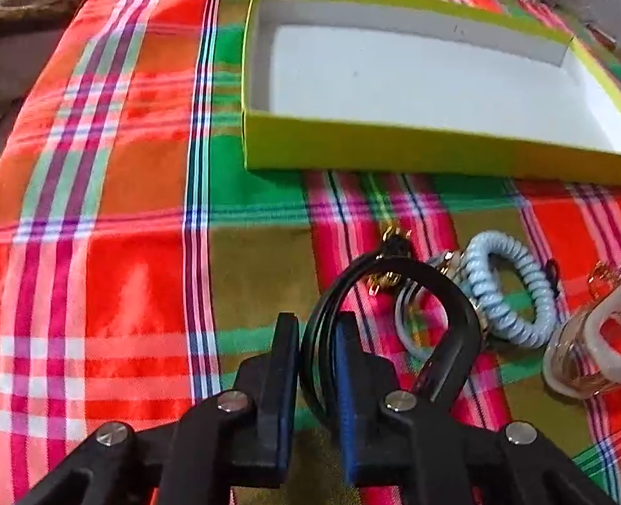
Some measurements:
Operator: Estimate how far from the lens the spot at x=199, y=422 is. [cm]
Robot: 6.9 centimetres
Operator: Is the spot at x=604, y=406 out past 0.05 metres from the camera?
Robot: yep
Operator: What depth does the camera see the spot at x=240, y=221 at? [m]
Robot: 0.165 metres
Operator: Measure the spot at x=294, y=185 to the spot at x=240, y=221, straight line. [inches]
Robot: 1.2 inches
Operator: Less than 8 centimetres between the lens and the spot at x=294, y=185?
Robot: nope
